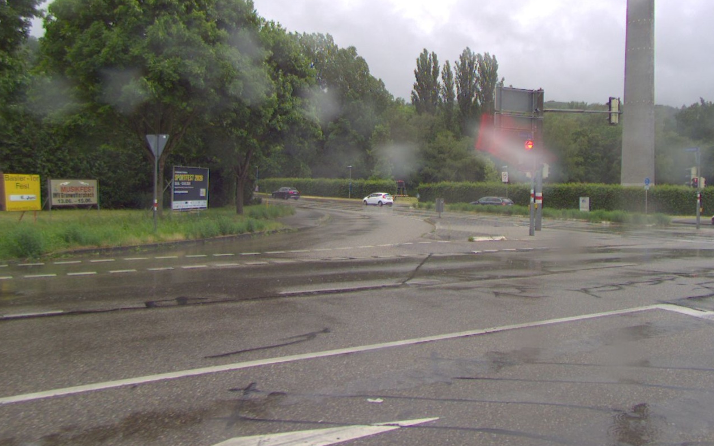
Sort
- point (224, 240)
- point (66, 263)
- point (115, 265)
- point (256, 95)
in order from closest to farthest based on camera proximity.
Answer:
point (66, 263) → point (115, 265) → point (224, 240) → point (256, 95)

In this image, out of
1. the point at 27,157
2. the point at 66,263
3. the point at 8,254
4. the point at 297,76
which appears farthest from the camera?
the point at 27,157

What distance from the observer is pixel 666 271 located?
447 inches

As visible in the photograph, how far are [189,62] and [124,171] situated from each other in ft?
80.2

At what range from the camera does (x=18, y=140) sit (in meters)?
37.9

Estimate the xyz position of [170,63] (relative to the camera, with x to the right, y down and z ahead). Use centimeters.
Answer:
(-689, -569, 2005)

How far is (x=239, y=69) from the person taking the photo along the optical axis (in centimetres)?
2271

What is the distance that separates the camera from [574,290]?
8.87 m

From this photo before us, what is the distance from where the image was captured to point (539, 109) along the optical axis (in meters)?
24.9

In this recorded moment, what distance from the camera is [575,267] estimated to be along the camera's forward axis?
11873 mm

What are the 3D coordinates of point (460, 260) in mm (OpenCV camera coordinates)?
(2311, 787, 12617)

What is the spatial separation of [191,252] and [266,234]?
4.19 metres

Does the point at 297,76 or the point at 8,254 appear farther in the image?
the point at 297,76

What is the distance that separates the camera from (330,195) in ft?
257

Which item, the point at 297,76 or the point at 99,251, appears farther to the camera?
the point at 297,76

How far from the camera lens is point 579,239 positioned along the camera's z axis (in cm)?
1924

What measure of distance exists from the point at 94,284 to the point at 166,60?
31.0ft

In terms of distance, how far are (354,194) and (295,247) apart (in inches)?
2499

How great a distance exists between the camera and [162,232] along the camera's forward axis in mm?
16038

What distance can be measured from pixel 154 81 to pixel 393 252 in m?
11.5

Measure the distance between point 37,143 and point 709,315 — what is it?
4200 centimetres

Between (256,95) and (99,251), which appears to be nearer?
(99,251)

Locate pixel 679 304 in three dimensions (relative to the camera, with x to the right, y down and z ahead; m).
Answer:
(4.35, 1.05, 7.76)
